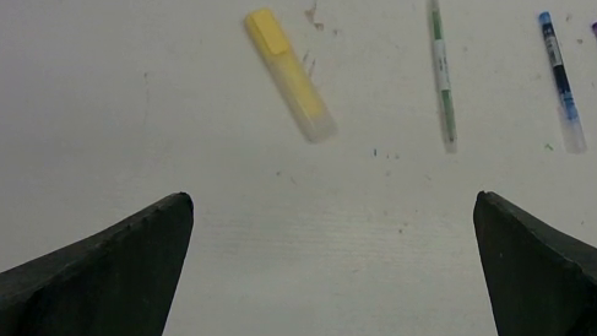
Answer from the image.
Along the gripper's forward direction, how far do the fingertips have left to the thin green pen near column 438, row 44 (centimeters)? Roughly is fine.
25 centimeters from the fingertips.

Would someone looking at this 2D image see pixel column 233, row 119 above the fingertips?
Yep.

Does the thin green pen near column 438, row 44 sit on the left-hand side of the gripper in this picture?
nope

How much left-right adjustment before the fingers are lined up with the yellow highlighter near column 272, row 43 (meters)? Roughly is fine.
0.06 meters to the left or so.

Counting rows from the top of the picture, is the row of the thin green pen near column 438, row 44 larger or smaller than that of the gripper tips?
The row number is smaller for the thin green pen near column 438, row 44.

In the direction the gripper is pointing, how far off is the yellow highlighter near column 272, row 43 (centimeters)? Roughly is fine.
21 centimeters.

